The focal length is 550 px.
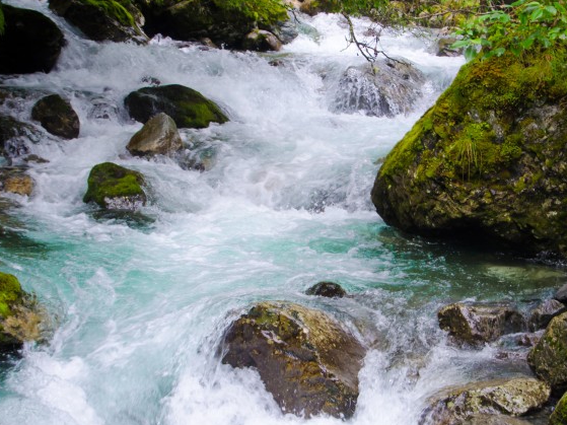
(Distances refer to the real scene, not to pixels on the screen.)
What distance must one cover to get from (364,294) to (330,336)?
1.46 meters

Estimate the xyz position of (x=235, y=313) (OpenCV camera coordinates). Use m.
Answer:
(-0.51, 1.09, 5.88)

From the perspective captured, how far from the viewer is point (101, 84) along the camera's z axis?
15.2 m

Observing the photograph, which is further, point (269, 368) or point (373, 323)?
point (373, 323)

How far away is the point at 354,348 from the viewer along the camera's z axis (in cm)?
565

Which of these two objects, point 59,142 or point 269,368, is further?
point 59,142

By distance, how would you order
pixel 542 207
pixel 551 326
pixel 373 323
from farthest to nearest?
1. pixel 542 207
2. pixel 373 323
3. pixel 551 326

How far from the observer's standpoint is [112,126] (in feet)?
44.8

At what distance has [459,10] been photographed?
168 inches

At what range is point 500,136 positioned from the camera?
25.4ft

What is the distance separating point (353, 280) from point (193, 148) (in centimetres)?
669

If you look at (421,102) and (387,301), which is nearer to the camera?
(387,301)

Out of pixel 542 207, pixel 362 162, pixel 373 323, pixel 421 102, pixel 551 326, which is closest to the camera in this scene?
pixel 551 326

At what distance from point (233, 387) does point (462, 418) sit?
210 centimetres

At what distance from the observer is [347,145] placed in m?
13.3

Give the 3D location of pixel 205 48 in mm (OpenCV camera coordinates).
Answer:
(-2774, -5837, 19585)

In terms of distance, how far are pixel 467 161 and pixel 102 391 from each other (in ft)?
18.2

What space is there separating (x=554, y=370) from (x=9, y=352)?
520 cm

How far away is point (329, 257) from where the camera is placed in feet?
27.3

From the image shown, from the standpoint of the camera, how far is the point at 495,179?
7.63 meters

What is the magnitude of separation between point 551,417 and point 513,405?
18.0 inches

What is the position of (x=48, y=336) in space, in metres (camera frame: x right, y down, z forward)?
(-2.56, 1.35, 5.97)

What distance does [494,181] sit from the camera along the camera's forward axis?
300 inches
